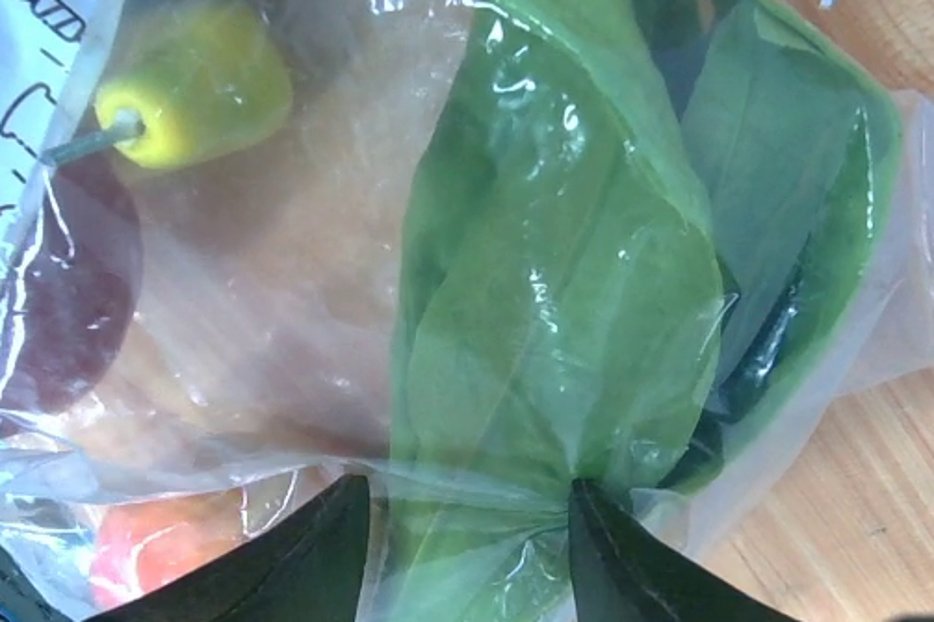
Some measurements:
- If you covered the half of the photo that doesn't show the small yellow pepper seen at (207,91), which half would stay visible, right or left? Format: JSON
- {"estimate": "left"}
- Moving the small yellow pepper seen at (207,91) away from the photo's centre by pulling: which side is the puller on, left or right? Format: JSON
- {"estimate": "left"}
